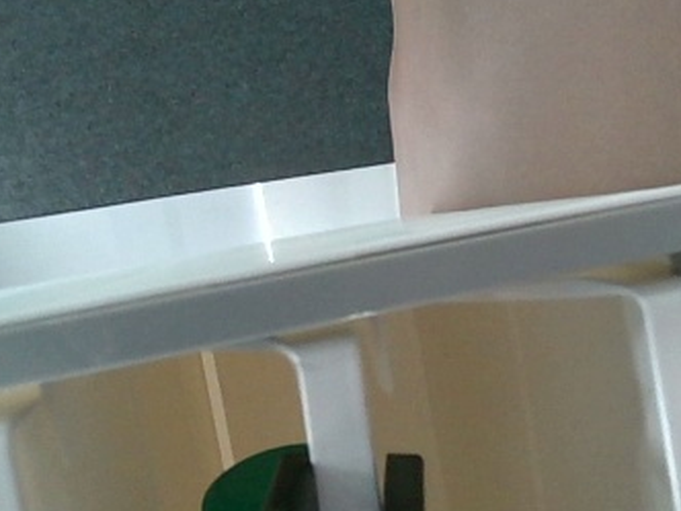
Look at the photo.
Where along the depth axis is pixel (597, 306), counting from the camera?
approx. 17.5cm
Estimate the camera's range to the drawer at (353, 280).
approx. 13.9cm
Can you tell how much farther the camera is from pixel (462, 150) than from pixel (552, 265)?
approx. 25.5cm
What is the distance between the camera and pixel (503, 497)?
approx. 24.4cm
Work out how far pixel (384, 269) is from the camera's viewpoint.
approx. 14.0cm
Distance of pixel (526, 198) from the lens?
approx. 31.7cm
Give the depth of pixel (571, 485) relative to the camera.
approx. 21.9cm
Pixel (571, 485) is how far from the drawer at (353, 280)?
approx. 11.8cm
